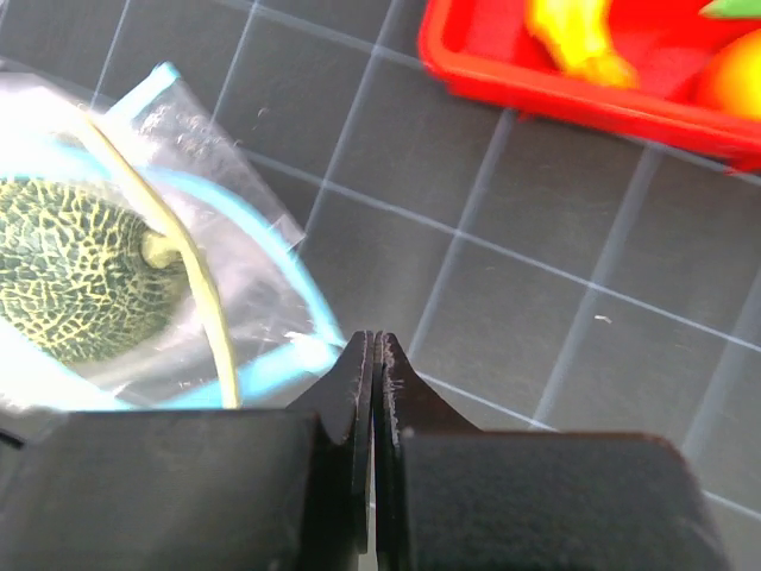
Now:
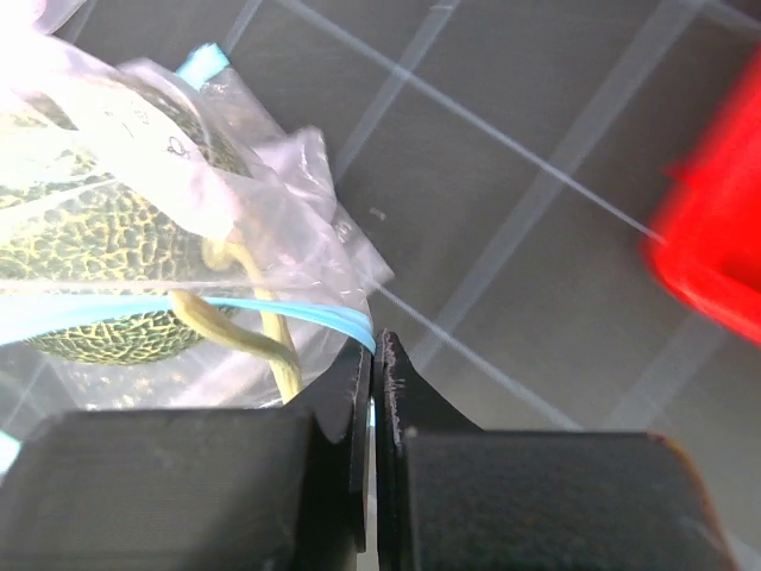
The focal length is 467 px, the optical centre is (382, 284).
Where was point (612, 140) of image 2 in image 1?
[404, 19]
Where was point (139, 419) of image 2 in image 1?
on the gripper
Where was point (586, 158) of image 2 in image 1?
[390, 36]
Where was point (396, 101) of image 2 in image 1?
[251, 30]
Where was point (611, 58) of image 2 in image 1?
out of view
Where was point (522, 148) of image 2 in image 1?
[346, 40]
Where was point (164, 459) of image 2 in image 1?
on the gripper
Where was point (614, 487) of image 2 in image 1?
on the gripper
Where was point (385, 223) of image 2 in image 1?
[264, 117]
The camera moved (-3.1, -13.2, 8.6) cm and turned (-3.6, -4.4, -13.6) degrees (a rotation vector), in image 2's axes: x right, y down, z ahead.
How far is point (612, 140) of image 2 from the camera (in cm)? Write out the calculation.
In image 1: (404, 19)
Lens distortion: small
Corrected for the turn = (404, 19) rotated by (3.6, 4.4, 13.6) degrees = (510, -7)
Shift in y = -7 - 140 = -147 px
Pixels from centre = -7 - 284 = -291 px
Depth = (focal length · move down - pixels from centre · move ahead) / shift = (467 · (-13.2) - (-291) · 8.6) / (-147) = (-6164.4 - (-2502.6)) / (-147) = -3661.8 / (-147) = 24.9 cm
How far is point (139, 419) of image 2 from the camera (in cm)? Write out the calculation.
In image 1: it moves with the camera, so can't triangulate
Depth by eye ≈ 3.4 cm
